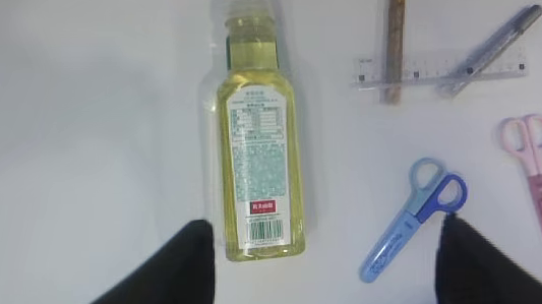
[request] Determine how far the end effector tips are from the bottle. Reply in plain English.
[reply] Measured at the fingertips, my distance to the bottle is 24.6cm.
